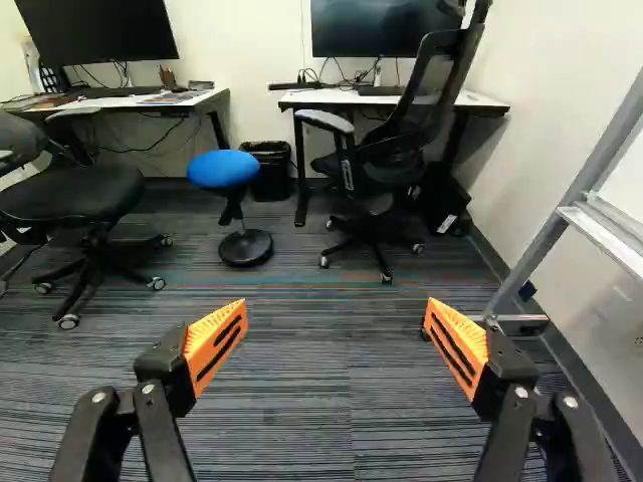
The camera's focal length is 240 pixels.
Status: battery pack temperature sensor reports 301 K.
Could you check if the white worktop at (301, 97) is closer to the camera than 2 meters?
Answer: yep
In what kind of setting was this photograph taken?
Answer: The photograph was taken in an office with computer workstations.
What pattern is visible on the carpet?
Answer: Thin horizontal stripes
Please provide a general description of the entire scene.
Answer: Two desks with monitors stand against a pale wall, with two dark wheeled chairs and a blue-topped stool near them. A metal frame stands at the right side, beside the wall. In the foreground, two orange gripper fingers on black mounts extend over the floor.
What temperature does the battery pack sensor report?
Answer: The battery pack sensor reports a temperature of 301 K.
